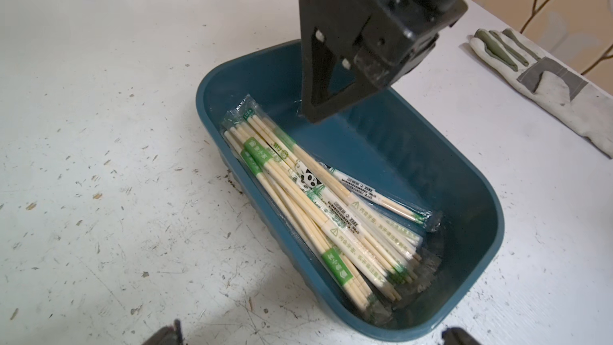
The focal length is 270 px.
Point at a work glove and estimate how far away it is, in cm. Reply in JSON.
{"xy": [601, 120], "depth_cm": 38.5}
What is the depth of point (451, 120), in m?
0.352
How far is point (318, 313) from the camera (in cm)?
21.0
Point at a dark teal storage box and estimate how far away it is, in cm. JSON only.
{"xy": [379, 141], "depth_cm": 29.8}
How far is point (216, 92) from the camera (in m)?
0.252
